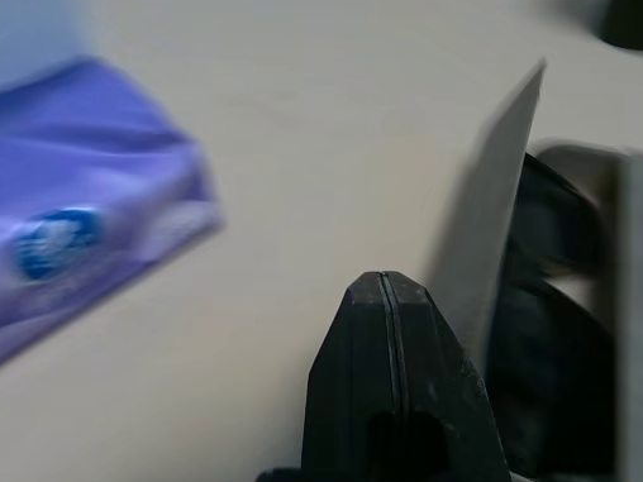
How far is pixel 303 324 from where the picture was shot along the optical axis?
179 mm

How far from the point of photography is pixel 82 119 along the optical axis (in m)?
0.176

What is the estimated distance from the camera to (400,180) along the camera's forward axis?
0.764ft

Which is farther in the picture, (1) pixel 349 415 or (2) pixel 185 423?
(2) pixel 185 423

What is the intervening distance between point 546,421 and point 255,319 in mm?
101

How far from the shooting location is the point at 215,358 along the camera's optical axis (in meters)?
0.172

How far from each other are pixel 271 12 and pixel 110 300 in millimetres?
284

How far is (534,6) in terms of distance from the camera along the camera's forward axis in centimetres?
36.9

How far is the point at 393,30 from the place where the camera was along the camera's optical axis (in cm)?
35.0

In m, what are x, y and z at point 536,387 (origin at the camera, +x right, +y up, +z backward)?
(0.062, -0.043, -0.141)

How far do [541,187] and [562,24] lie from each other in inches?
8.43

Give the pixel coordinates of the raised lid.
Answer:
[500, 210]

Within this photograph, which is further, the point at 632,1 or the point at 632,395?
the point at 632,1

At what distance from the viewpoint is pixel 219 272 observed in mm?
200

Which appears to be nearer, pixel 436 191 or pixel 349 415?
pixel 349 415

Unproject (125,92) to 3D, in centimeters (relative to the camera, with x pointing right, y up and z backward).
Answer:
(-7.2, 5.5, -18.4)

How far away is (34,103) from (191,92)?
136mm

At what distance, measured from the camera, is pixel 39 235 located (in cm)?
15.7
